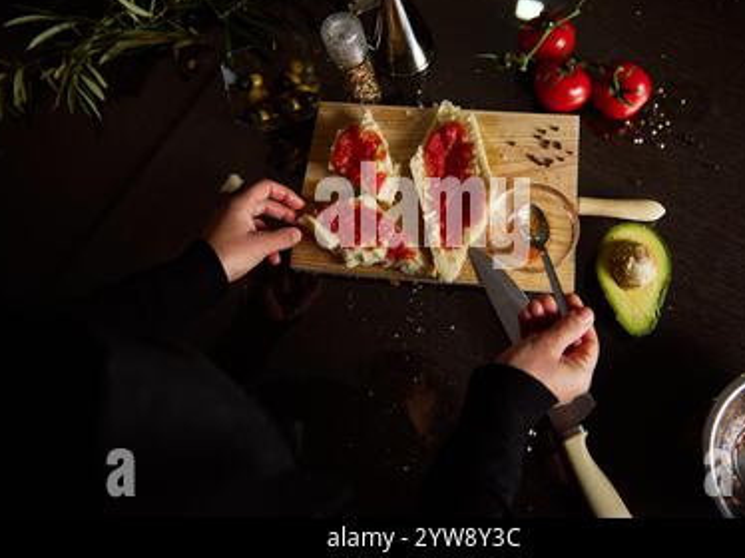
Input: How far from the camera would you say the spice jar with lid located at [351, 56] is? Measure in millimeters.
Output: Somewhere near 900 millimeters.
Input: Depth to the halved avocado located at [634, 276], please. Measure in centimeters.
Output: The camera is 81.4 centimeters from the halved avocado located at [634, 276].
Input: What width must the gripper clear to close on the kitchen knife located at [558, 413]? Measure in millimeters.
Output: Somewhere near 40 millimeters.
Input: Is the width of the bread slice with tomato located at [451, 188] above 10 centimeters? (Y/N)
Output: N
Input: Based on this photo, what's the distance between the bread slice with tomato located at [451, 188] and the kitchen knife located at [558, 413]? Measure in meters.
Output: 0.245 meters or so.
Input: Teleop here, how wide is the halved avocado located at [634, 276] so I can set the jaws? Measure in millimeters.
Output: About 67 millimeters.
